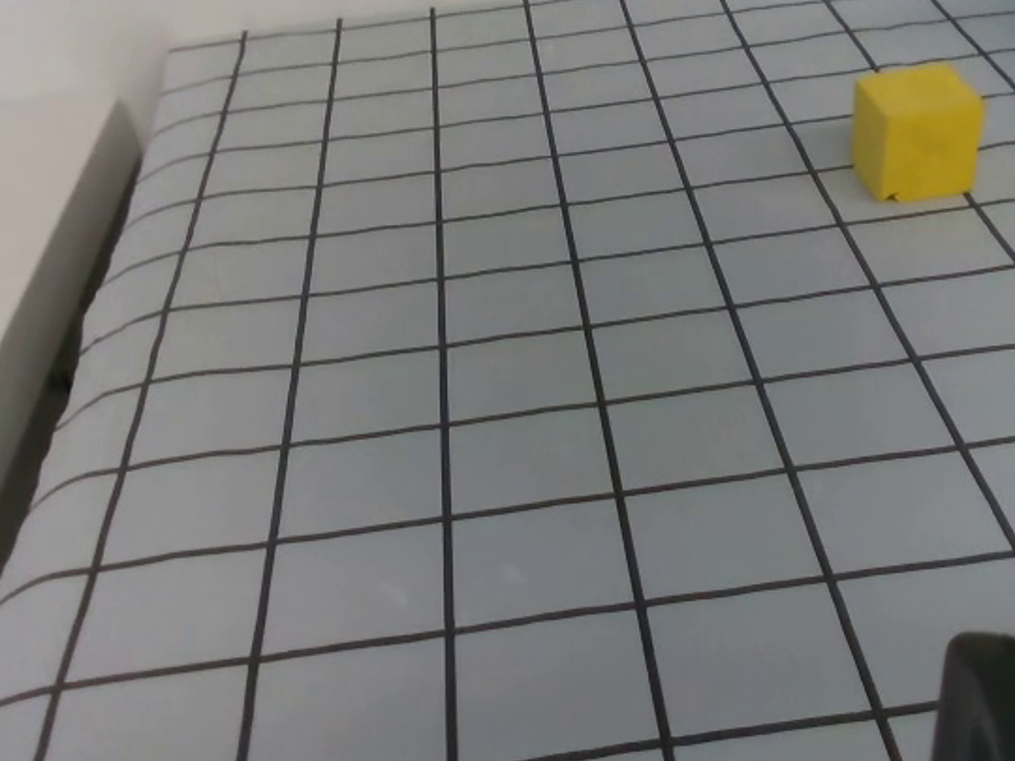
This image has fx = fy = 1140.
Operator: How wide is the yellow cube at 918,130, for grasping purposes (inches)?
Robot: Roughly 1.9 inches
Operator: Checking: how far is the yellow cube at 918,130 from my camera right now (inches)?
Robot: Roughly 16.9 inches
